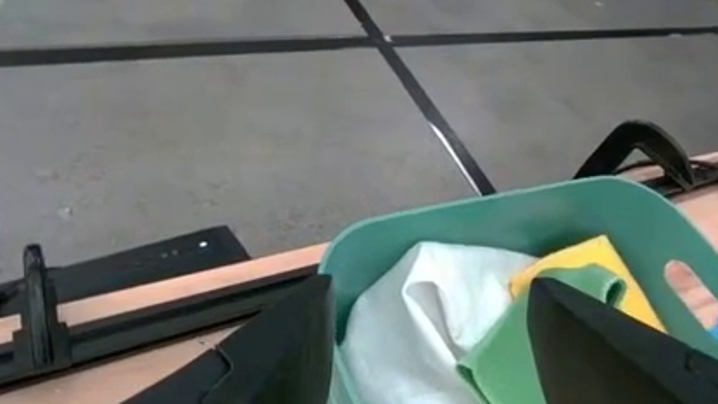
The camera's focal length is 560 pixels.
To center the gripper's aim on the white cloth seen at (428, 309), which vertical direction in the camera picture? Down, in the image.
the move, not forward, that aims the claw at the light-green cloth seen at (497, 370)? Go 5 centimeters right and 12 centimeters down.
How far must the jaws travel forward to reach the level of the yellow cloth seen at (598, 252)? Estimated 25 centimeters.
